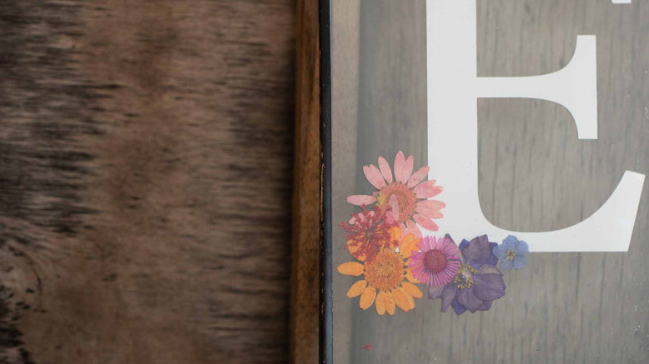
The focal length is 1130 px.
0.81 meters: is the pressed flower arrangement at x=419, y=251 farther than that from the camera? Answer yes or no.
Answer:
No
